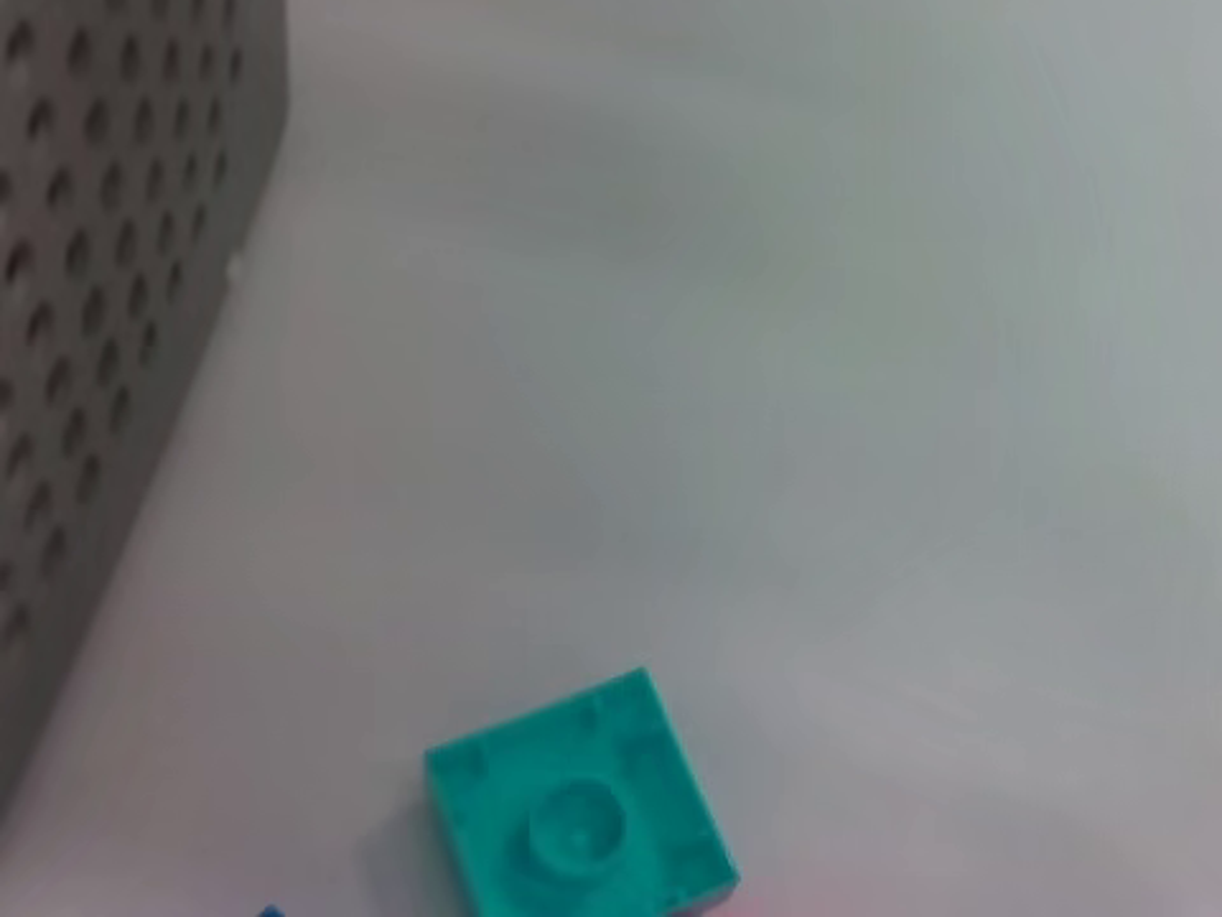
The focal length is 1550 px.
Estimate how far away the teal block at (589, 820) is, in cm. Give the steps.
True size ≈ 3.2 cm
Opposite edges: (459, 872), (696, 779)
Apparent size = √((696 - 459)² + (872 - 779)²) = 255 px
Depth = focal length × true size / apparent size = 1550 × 3.2 / 255 = 19.5 cm
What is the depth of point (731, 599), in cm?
23.0
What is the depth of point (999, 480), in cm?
25.2
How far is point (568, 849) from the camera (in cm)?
19.6
